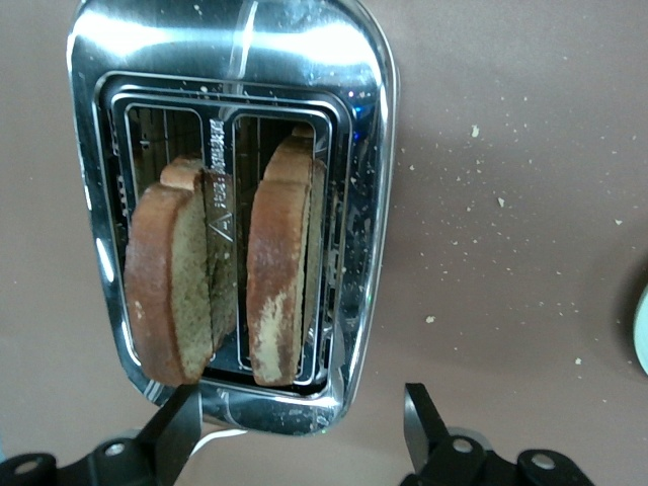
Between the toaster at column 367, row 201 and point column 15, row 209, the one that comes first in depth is the toaster at column 367, row 201.
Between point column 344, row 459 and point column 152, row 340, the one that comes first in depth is point column 152, row 340.
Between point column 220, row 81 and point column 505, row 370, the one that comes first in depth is point column 220, row 81.
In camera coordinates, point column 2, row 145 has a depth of 0.403 m.
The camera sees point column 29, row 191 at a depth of 0.421 m.
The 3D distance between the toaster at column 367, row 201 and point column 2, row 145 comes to 0.431 m.
